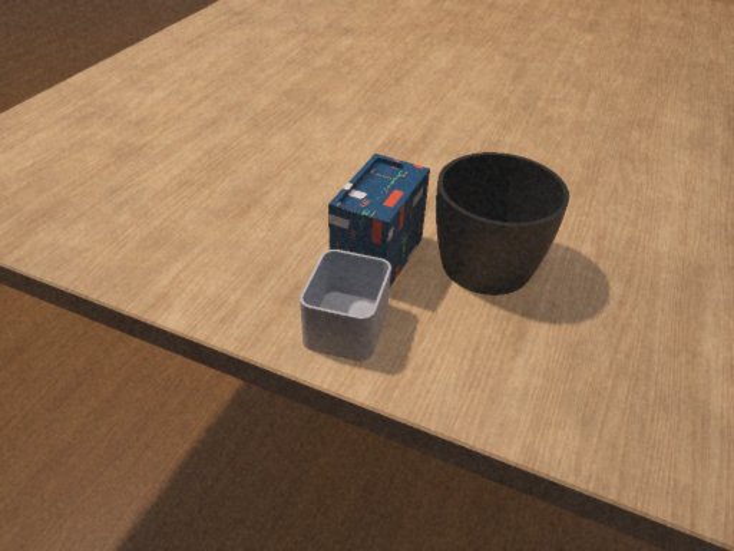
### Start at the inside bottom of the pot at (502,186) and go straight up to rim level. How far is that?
7.6 cm.

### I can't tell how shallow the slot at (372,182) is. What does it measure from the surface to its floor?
0.5 cm.

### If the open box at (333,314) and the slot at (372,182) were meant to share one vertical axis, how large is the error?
8.7 cm.

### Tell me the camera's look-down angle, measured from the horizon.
42 deg.

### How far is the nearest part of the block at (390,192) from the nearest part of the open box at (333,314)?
0.7 cm.

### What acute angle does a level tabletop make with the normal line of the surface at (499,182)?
6 deg.

